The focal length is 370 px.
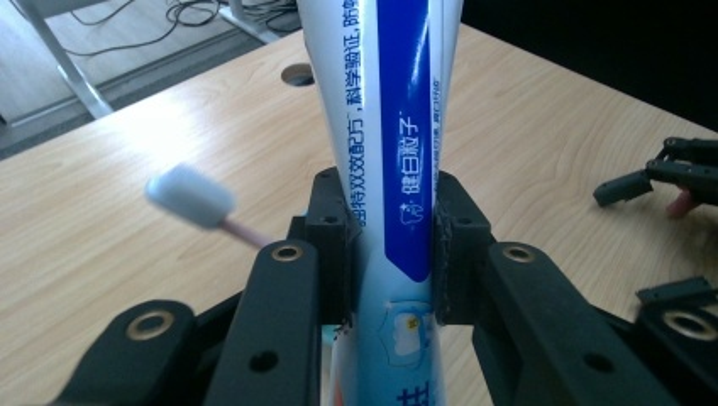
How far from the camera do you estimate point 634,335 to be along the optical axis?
62mm

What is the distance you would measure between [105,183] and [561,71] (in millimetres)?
513

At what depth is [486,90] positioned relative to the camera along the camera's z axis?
42.3 cm

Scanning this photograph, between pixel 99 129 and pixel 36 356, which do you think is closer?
pixel 36 356

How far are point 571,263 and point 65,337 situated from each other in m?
0.37

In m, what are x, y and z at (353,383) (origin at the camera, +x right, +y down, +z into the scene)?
(-0.001, 0.044, 0.089)

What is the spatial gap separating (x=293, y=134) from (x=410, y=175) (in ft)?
0.99

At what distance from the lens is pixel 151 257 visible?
0.28m

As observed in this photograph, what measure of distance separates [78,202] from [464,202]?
34.8 centimetres

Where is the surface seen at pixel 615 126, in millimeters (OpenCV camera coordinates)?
(275, -83, 391)

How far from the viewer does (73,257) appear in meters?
0.28

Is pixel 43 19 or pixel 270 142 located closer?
pixel 270 142

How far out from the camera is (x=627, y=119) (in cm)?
39.8

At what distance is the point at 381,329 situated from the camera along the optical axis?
0.09 m

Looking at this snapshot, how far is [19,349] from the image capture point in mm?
239

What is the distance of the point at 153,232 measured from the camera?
297mm

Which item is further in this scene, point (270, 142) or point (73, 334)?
point (270, 142)
